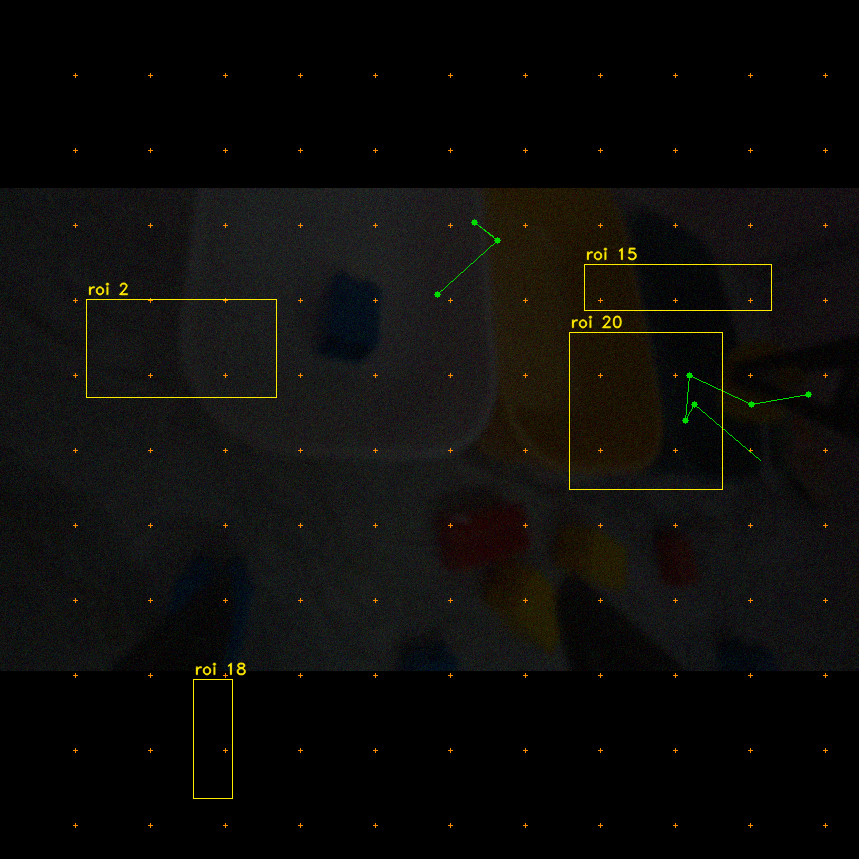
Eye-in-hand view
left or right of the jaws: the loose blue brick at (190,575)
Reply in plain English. The side of the gripper that the loose blue brick at (190,575) is on is the left.
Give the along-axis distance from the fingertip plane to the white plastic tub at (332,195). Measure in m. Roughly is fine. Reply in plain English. Measured along the approach axis, the fingertips are short of the white plastic tub at (332,195) by 0.23 m.
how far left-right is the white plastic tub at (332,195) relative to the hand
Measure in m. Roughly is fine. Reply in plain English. The arm's lateral step to align the jaws with the white plastic tub at (332,195) is 0.04 m left.
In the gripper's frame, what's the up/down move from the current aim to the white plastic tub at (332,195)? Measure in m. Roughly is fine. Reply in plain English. The up/down offset of the white plastic tub at (332,195) from the tool axis, in the end effector's frame, is 0.09 m up.
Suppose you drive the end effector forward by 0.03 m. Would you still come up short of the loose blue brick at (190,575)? Yep
